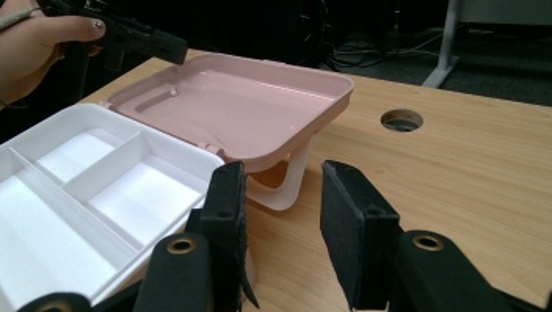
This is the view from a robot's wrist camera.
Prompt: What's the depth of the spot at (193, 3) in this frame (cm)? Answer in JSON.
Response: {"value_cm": 156.6}

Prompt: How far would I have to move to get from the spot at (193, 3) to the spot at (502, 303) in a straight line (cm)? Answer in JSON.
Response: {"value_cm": 172.8}

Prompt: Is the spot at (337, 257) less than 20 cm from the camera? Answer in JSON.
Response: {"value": true}

